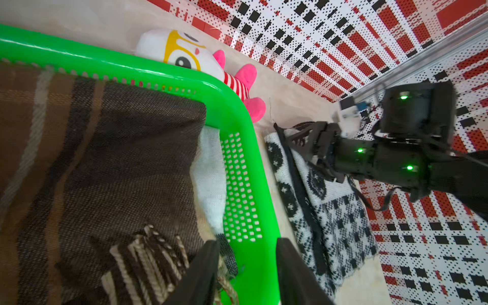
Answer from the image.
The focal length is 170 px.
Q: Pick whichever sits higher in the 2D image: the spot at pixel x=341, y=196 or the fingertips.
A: The spot at pixel x=341, y=196
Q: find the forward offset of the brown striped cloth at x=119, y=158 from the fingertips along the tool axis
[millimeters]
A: 87 millimeters
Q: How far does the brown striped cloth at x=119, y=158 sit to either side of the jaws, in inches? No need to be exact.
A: Left: 5 inches
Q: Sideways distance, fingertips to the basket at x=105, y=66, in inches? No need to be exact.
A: Left: 5 inches
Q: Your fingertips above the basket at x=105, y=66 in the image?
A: No
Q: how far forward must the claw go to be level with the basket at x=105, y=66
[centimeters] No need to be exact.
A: 12 centimeters
